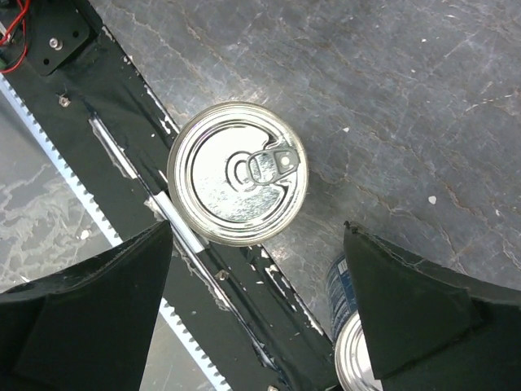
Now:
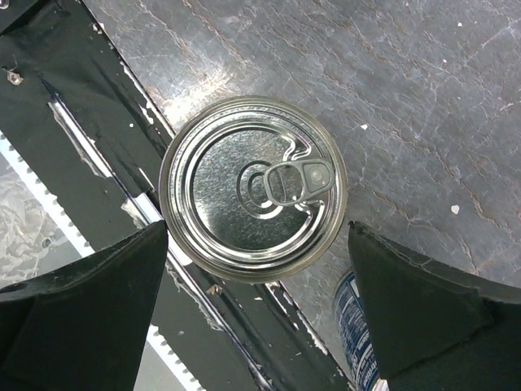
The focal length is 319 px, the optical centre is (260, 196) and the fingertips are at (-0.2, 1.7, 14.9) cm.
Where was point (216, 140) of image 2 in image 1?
[209, 137]
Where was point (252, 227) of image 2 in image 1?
[238, 203]
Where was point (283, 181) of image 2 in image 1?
[260, 166]
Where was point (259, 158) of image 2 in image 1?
[241, 149]
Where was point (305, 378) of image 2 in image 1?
[304, 357]
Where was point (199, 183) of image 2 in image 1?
[197, 170]
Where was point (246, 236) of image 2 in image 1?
[234, 210]
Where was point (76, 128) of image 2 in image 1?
[110, 139]
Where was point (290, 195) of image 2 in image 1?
[266, 176]
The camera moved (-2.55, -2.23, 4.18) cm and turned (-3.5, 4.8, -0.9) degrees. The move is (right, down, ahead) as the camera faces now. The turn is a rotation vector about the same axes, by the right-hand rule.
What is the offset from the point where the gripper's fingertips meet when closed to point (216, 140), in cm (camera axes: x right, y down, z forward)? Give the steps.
Match in image 1: (209, 137)
Lens distortion: small
Without the rotation = (209, 137) rotated by (3.5, -4.8, 0.9) degrees = (181, 114)
Disparity in x = 181 - 216 = -35 px
Pixels from centre = 181 - 260 = -79 px
Depth = (focal length * move right - pixels from centre * move ahead) / disparity = (319 * (-2.55) - (-79) * 4.18) / (-35) = (-813.45 - (-330.22)) / (-35) = -483.23 / (-35) = 13.8 cm
Right of the camera = (x - centre x) * depth / focal length = (216 - 260) * 13.8 / 319 = -1.9 cm
Down from the camera = (y - centre y) * depth / focal length = (140 - 196) * 13.8 / 319 = -2.4 cm
Offset = (right, down, depth) - fingertips = (-1.9, -2.4, 13.8) - (-0.2, 1.7, 14.9) = (-1.7, -4.1, -1.1) cm
Between the fingers? no
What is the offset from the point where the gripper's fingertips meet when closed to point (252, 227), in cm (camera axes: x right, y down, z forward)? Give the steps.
Match in image 1: (238, 203)
Lens distortion: small
Without the rotation = (238, 203) rotated by (3.5, -4.8, 0.9) degrees = (211, 183)
Disparity in y = 183 - 227 = -44 px
Pixels from centre = 183 - 196 = -13 px
Depth = (focal length * move down - pixels from centre * move ahead) / disparity = (319 * (-2.23) - (-13) * 4.18) / (-44) = (-711.37 - (-54.34)) / (-44) = -657.03 / (-44) = 14.9 cm
Right of the camera = (x - centre x) * depth / focal length = (252 - 260) * 14.9 / 319 = -0.4 cm
Down from the camera = (y - centre y) * depth / focal length = (227 - 196) * 14.9 / 319 = 1.4 cm
Offset = (right, down, depth) - fingertips = (-0.4, 1.4, 14.9) - (-0.2, 1.7, 14.9) = (-0.2, -0.3, 0.0) cm
Between the fingers? yes
